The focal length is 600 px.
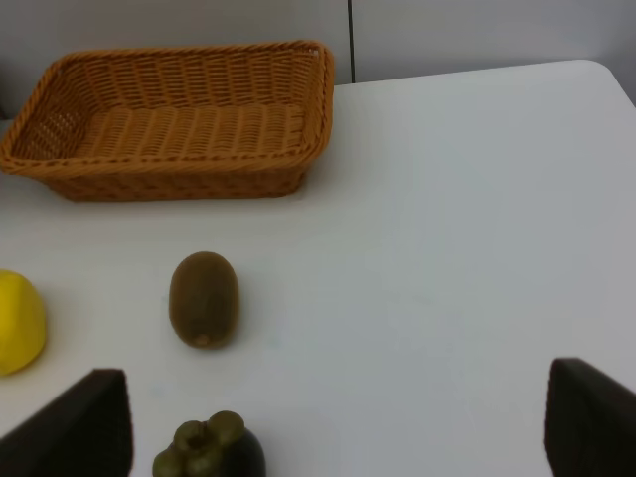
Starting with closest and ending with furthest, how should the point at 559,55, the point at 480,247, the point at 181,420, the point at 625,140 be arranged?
the point at 181,420
the point at 480,247
the point at 625,140
the point at 559,55

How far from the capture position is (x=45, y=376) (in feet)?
1.426

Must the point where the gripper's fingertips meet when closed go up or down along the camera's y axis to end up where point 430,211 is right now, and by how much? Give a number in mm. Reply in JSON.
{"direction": "up", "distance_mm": 58}

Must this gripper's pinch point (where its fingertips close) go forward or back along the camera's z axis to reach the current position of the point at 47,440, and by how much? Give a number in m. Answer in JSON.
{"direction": "back", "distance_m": 0.029}

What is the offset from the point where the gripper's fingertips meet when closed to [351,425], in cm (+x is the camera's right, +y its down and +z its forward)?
(1.8, 8.8, 26.8)

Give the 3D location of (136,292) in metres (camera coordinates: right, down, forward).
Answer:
(-0.144, 0.040, 0.482)

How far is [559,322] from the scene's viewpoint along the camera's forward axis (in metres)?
0.432

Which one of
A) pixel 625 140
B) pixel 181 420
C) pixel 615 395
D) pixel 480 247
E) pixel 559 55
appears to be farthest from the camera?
pixel 559 55

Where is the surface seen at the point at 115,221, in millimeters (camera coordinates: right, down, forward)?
(-180, -19, 542)

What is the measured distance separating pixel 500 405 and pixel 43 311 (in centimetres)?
33.3

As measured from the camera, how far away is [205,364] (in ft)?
1.408

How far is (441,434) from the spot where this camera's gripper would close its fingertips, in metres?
0.286

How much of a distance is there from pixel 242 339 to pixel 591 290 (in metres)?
0.261

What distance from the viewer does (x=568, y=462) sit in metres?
0.112

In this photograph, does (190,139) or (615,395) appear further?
(190,139)

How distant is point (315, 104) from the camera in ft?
1.787

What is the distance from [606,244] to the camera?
1.573ft

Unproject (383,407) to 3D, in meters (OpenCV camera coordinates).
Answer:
(0.044, 0.109, 0.395)

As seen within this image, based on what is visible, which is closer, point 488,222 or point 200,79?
point 488,222

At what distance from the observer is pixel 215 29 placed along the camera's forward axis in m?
0.640

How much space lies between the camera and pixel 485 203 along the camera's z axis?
522 millimetres

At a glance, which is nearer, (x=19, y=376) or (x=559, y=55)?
(x=19, y=376)

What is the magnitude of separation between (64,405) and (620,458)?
9.0cm

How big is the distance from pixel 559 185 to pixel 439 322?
19.0cm

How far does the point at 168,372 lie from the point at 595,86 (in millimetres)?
515

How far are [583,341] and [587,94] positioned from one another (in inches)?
12.39

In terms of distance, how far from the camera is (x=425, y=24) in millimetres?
643
